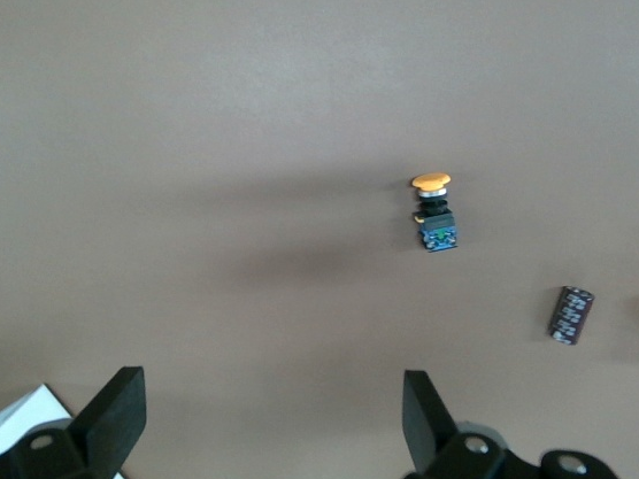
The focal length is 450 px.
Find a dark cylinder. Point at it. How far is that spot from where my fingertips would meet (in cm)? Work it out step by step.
Where the fingertips would meet: pixel (278, 381), depth ≈ 16.4 cm
Dark cylinder: pixel (568, 314), depth ≈ 50.1 cm
Ahead = object depth - fingertip depth = 50.1 - 16.4 = 33.7 cm
Right of the fingertips ≈ 30.7 cm
Down from the fingertips ≈ 4.7 cm
Straight-line distance = √(ahead² + right² + down²) = √(33.7² + 30.7² + 4.7²) = 45.8 cm
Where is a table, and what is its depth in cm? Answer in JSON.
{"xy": [270, 403], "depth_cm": 54.7}
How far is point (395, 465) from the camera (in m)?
0.567
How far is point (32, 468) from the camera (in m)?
0.099
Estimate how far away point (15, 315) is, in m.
0.522
